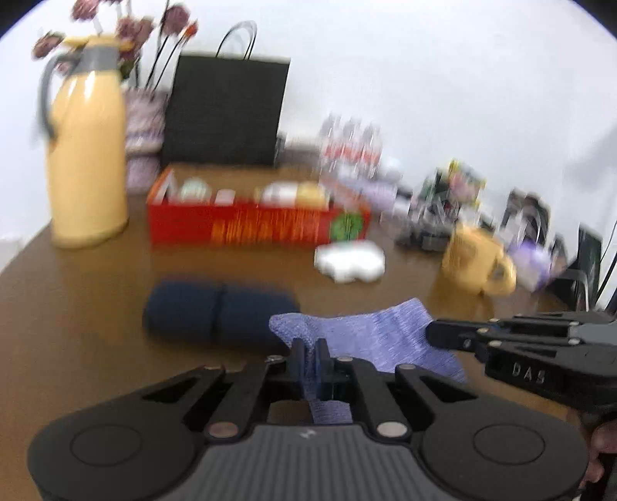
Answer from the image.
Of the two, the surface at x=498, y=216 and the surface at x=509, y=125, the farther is the surface at x=498, y=216.
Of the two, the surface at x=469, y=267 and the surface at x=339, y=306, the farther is the surface at x=469, y=267.
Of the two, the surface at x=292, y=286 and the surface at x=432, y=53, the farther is the surface at x=432, y=53.
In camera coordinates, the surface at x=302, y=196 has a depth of 513 mm.
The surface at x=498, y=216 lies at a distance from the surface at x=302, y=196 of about 1037 mm.
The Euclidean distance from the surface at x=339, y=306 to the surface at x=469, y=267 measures 246 mm.
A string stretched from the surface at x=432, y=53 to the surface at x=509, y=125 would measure 485 mm.
